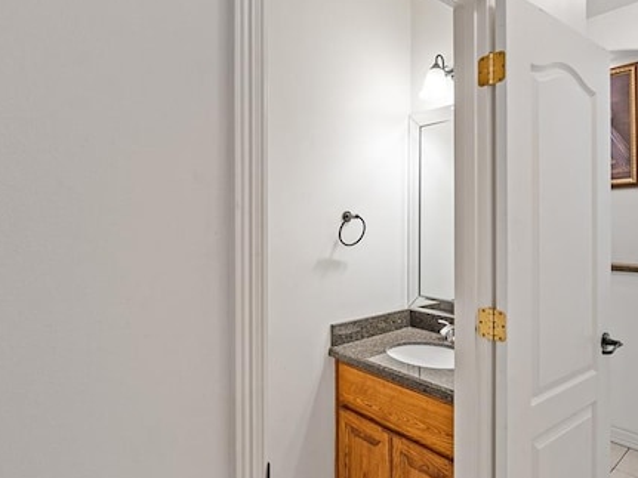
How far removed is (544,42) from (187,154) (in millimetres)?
1143

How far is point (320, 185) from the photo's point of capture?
6.82ft

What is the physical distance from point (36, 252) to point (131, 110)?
0.79 feet

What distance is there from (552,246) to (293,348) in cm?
123

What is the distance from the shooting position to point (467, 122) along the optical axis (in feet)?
4.13

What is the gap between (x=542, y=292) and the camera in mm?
1247

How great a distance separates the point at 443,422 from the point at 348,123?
1.43 metres

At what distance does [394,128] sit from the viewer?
234cm

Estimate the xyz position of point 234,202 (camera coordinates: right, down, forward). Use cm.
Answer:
(-14, -7, 76)

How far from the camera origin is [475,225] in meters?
1.25

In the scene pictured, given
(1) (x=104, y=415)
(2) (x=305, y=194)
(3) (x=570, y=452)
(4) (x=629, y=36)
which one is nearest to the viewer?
(1) (x=104, y=415)

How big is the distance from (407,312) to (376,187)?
0.75 m

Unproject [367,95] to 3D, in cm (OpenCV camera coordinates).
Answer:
(27, -77, 222)

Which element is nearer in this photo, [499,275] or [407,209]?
[499,275]

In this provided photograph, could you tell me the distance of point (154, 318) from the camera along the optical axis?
72cm

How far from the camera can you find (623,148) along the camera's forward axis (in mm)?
2529

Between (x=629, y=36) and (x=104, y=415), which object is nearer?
(x=104, y=415)

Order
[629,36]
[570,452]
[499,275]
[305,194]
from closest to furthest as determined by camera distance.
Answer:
[499,275] < [570,452] < [305,194] < [629,36]

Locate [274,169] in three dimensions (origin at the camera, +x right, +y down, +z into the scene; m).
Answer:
(-0.19, -0.32, 1.93)

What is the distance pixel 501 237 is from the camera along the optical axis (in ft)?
3.79

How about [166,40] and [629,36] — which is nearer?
[166,40]

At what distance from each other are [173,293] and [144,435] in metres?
0.22

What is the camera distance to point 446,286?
2.36 meters
